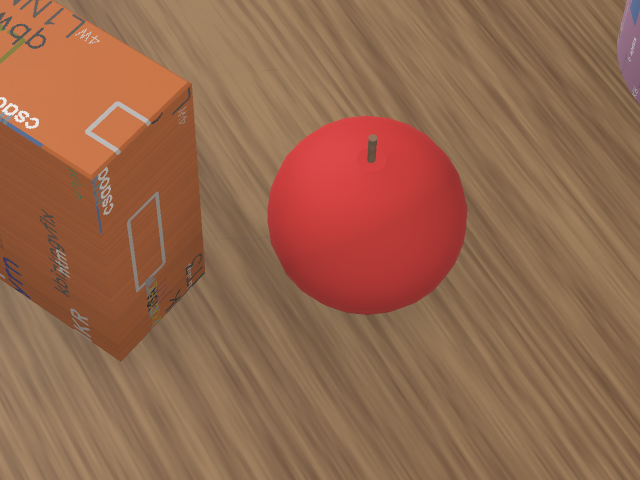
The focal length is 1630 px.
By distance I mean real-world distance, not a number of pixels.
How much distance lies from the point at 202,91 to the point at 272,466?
0.144m

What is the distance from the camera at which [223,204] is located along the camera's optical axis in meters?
0.529

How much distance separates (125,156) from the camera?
0.427 metres

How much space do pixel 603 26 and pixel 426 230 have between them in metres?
0.147

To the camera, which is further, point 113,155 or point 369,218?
point 369,218

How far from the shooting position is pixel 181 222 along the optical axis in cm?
47.8

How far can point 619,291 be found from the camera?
513mm

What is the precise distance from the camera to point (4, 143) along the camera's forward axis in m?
0.436

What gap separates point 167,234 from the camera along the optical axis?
474 millimetres

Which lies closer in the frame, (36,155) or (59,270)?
(36,155)

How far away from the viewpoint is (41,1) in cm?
45.2

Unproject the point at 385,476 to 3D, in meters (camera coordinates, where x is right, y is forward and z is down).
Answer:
(0.019, 0.475, 0.069)

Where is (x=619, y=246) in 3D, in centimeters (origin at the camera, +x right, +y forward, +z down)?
(9.6, 52.2, 0.2)

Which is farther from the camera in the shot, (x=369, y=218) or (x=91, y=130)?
(x=369, y=218)

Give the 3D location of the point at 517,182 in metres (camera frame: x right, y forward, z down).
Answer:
(0.065, 0.536, -0.019)

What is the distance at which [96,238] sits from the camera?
17.38 inches

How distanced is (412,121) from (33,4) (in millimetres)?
150

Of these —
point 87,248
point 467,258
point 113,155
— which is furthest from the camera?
point 467,258

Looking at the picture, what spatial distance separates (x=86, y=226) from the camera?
440 mm

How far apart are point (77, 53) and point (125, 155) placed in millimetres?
35

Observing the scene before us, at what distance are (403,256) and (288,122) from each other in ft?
0.323

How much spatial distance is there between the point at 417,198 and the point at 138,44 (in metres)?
0.146

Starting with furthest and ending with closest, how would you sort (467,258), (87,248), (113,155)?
(467,258) → (87,248) → (113,155)
